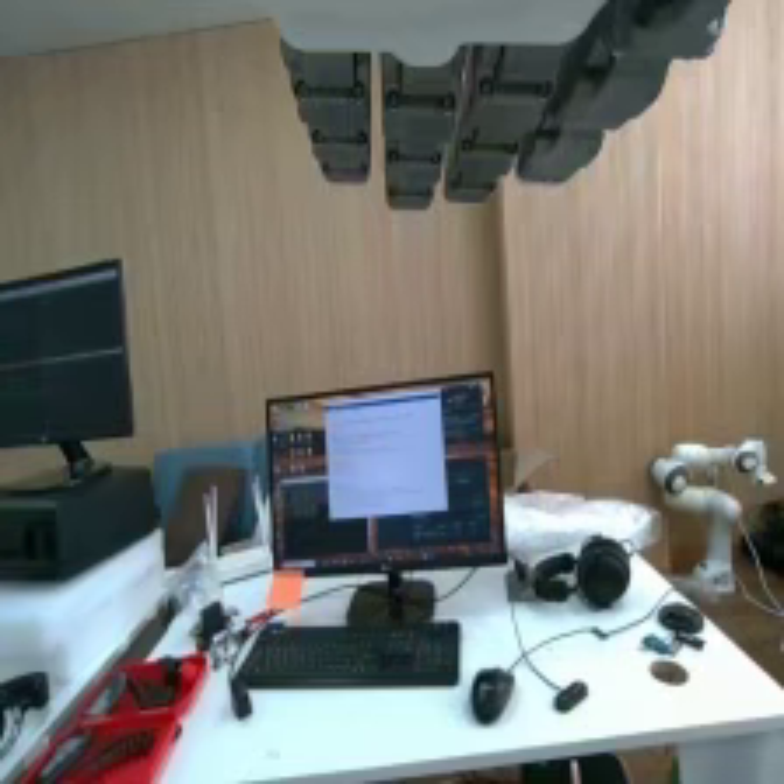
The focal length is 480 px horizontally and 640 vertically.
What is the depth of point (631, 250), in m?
2.52
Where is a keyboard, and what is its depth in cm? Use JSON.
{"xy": [351, 656], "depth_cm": 94.8}
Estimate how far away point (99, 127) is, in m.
2.67
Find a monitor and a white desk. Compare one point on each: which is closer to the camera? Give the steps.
Monitor: pixel (386, 474), depth ≈ 109.9 cm
White desk: pixel (358, 715), depth ≈ 82.3 cm
Comparison: 82.3 < 109.9
Closer: white desk
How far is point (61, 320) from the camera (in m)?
1.12
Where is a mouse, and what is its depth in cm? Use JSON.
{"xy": [491, 694], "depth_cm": 78.7}
